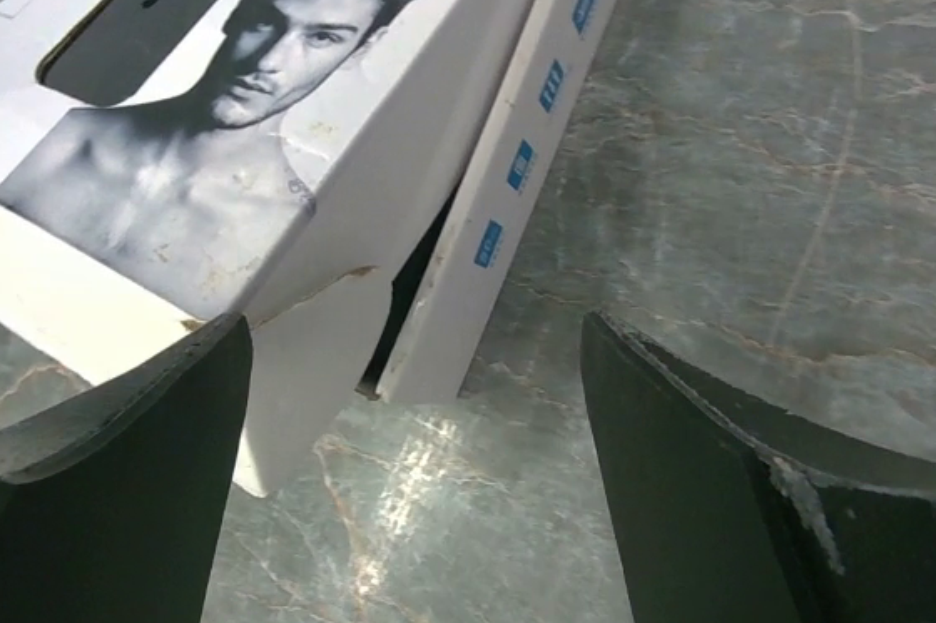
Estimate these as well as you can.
Q: What's the straight-line gap from fingertip to the box near x=136, y=86? Reply in plain English.
A: From the fingertips, the distance to the box near x=136, y=86 comes to 0.115 metres.
